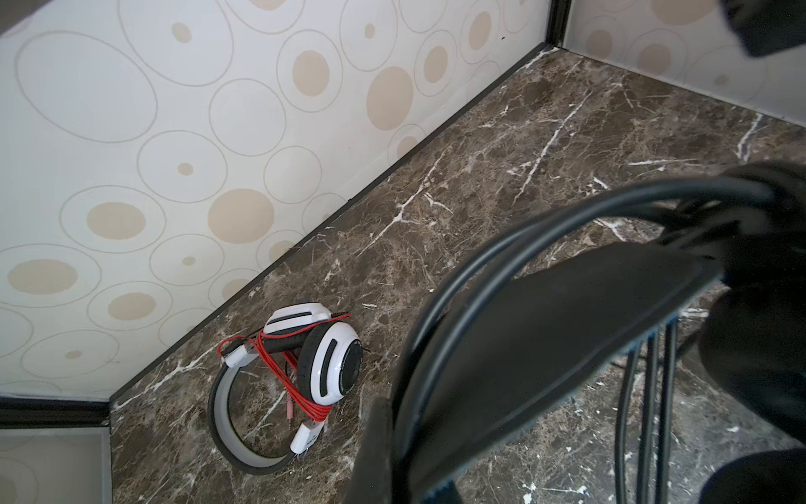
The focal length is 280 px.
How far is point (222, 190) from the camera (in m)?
0.450
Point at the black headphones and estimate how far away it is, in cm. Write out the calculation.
Location: (303, 328)
Opposite edges: (213, 440), (354, 331)
Apparent span = sqrt((354 - 213)**2 + (440 - 331)**2) = 178 px
Physical span ~ 24.1 cm
Depth = focal length * physical span / apparent span = 280 * 24.1 / 178 = 37.9 cm
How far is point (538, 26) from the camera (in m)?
0.626
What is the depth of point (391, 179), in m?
0.570
